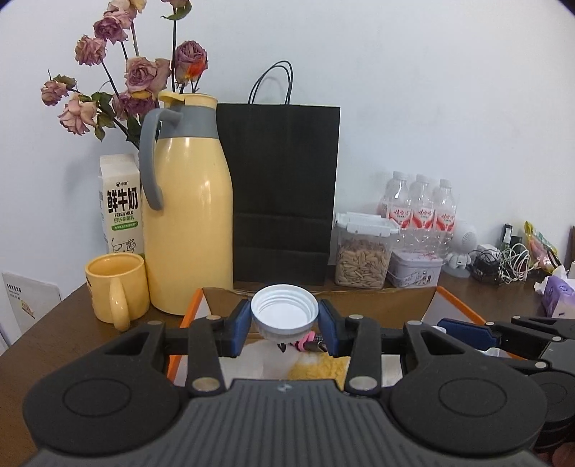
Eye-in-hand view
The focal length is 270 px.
Camera distance of the yellow thermos jug at column 191, row 223? About 33.2 centimetres.
Kindly provide the distance between the tin at column 415, row 269 and the white screw lid at column 284, row 313. About 41.9 centimetres.
depth of the yellow mug at column 117, row 291 About 28.0 centimetres.
Could you estimate how far pixel column 125, row 323 is from the camera? About 27.9 centimetres.
